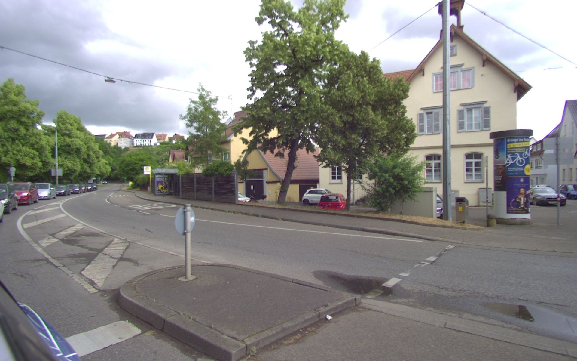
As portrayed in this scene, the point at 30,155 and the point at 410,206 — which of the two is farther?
the point at 30,155

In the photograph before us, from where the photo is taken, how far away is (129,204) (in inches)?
933

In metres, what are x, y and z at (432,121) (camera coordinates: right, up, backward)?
(11.64, 4.40, -23.49)

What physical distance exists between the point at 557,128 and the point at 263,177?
51.9m

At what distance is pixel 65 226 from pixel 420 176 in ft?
44.5

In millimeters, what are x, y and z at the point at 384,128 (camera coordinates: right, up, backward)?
(3949, 1940, -11733)

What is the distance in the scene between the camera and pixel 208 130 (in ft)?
71.6

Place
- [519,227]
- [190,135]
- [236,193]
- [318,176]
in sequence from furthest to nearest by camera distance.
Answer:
1. [318,176]
2. [190,135]
3. [236,193]
4. [519,227]

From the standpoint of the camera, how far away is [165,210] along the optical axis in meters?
17.5

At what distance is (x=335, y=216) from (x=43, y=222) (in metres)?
11.9

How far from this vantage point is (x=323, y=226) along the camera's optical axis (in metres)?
10.6

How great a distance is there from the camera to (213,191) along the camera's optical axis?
827 inches

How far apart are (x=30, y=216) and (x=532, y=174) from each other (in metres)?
23.2

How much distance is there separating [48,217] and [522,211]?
71.7ft

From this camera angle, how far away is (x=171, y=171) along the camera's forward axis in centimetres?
3049

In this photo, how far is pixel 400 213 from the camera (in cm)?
1361

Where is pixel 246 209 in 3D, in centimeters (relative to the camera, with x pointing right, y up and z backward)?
(-205, -156, -1621)

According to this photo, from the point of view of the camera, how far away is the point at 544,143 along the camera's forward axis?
13184 mm

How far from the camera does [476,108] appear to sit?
2222 centimetres

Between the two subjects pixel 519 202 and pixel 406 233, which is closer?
pixel 406 233

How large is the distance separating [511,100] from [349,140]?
16.5m

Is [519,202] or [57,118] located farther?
[57,118]

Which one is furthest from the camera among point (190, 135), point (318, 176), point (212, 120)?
point (318, 176)
